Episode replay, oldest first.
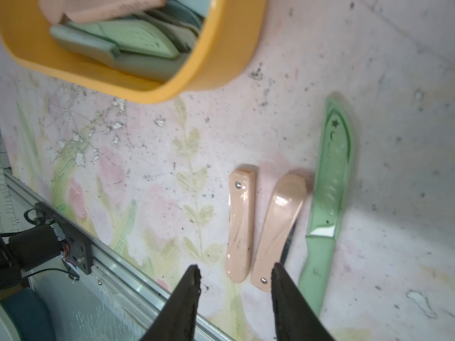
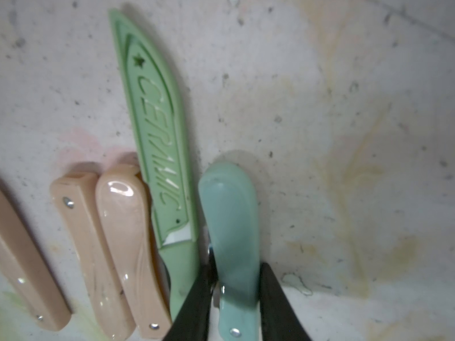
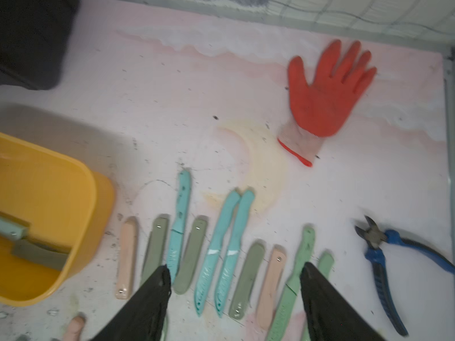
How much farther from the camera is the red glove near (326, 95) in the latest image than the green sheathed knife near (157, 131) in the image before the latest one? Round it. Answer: 25 centimetres
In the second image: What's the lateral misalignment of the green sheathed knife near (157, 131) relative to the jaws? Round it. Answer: left 3 centimetres
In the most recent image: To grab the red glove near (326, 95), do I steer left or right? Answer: right
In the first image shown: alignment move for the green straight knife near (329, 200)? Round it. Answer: right 6 centimetres, up 1 centimetre
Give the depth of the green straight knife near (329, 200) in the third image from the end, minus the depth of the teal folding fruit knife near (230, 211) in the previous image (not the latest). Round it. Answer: 5 centimetres
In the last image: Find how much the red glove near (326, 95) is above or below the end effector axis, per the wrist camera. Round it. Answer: up 4 centimetres
